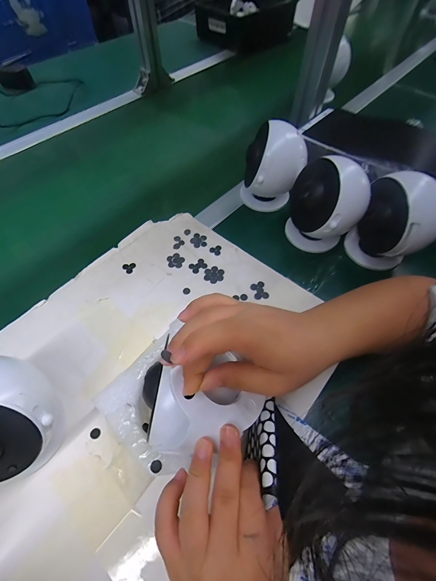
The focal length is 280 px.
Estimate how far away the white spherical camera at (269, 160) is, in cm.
45.1
